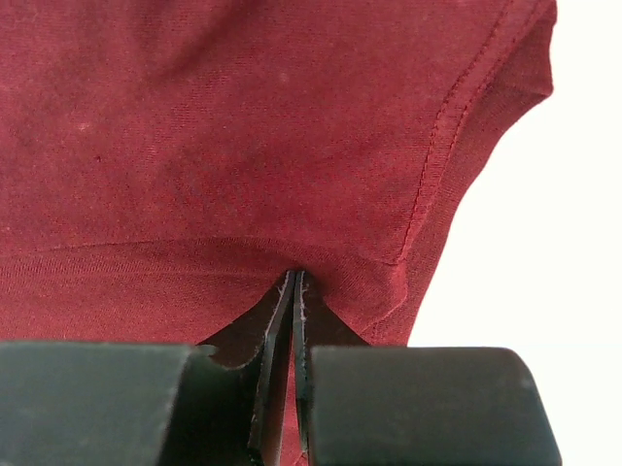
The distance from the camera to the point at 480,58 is 11.2 cm.
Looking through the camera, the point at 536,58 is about 11.4 cm away.
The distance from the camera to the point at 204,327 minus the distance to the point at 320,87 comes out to 3.3 cm.
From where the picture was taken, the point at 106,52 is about 10.5 cm away.
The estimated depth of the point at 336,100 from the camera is 11.6 cm.
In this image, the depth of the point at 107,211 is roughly 12.5 cm.
